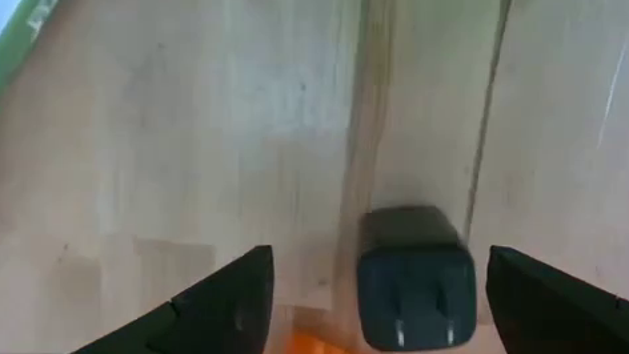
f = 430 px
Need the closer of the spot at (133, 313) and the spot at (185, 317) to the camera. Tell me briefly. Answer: The spot at (185, 317) is closer to the camera.
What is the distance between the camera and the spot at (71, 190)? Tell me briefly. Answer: Roughly 16.0 cm.
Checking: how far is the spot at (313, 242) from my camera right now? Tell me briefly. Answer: Roughly 15.4 cm.
